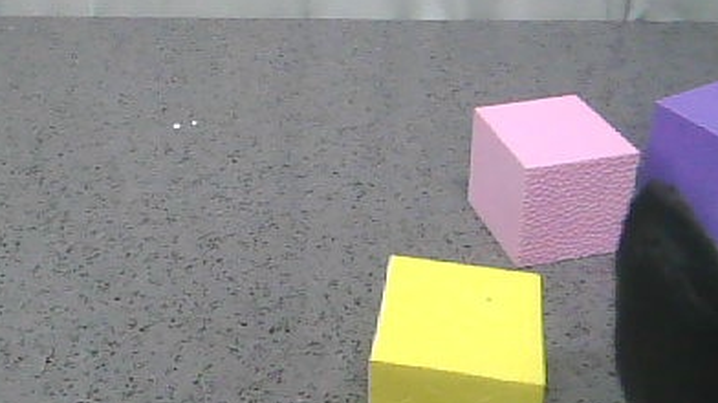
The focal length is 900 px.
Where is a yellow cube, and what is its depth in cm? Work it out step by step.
Pixel: (456, 356)
Endpoints: (371, 367), (543, 392)
Apparent size = √((543 − 371)² + (392 − 367)²) = 174 px
Actual size ≈ 5.9 cm
Distance from the camera = focal length × actual size / apparent size = 900 × 5.9 / 174 = 30.5 cm
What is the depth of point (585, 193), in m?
0.443
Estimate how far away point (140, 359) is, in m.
0.404
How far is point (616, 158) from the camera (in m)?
0.438
